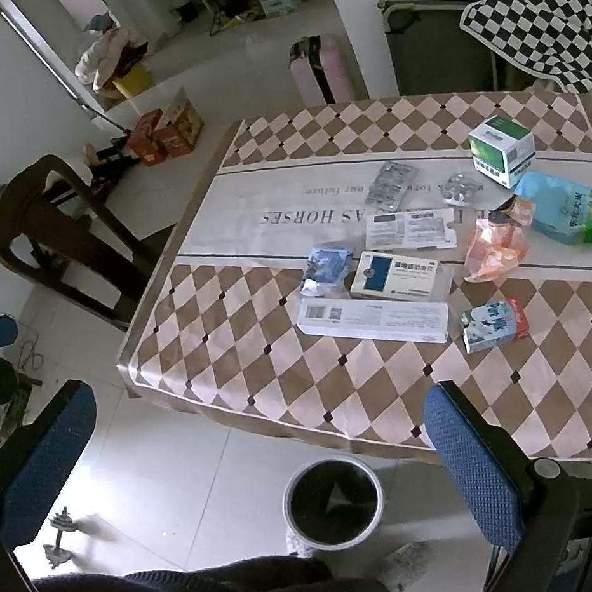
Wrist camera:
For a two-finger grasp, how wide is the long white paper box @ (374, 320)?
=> 2.3 in
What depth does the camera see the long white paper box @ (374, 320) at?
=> 21.0 in
